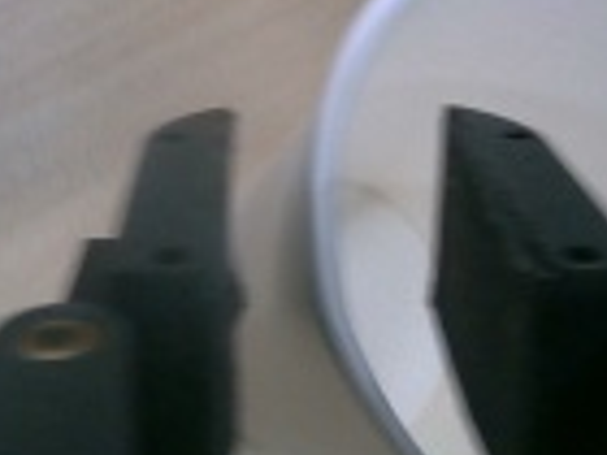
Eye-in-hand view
<question>depth from camera for the point at (114, 439)
(in inches)</question>
<answer>approximately 2.4 inches</answer>
<question>Give an estimate of the distance between the point at (166, 448) and the point at (574, 422). (in inches)</question>
<answer>approximately 1.3 inches</answer>
<question>what is distance between the point at (71, 322) and the point at (500, 448)
(in inches)</question>
<answer>approximately 1.6 inches</answer>
<question>Estimate the camera's range to the point at (214, 32). (in inches)</question>
<answer>approximately 7.6 inches</answer>
<question>I'd like the distance from the camera to the point at (500, 448). (in inches)</question>
<answer>approximately 3.4 inches</answer>
<question>How far into the scene is the point at (166, 448), counting from the camera (inches)?</question>
<answer>approximately 3.1 inches</answer>
<question>what depth is the point at (71, 322) at
(in inches)</question>
<answer>approximately 2.9 inches</answer>
<question>How far away from the viewer does the point at (179, 270) sit (inches)?</question>
<answer>approximately 3.0 inches</answer>
